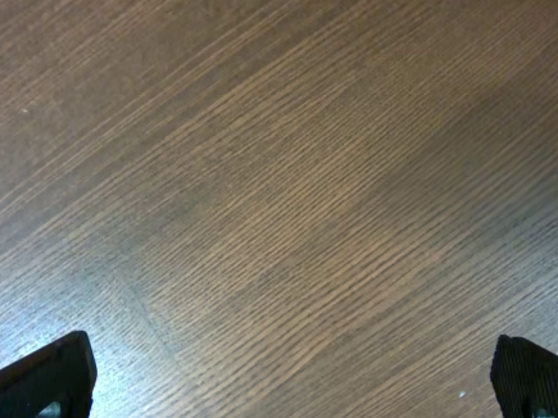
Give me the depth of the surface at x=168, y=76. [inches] 9.1 inches.
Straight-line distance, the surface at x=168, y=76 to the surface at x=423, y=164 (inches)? 5.8 inches.
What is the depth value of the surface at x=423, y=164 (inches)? 8.4 inches.
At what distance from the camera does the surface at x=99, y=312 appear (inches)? 9.1 inches.
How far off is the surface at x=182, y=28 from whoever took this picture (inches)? 9.1 inches.
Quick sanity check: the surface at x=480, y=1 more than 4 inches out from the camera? Yes.
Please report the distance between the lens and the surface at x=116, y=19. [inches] 9.3 inches.
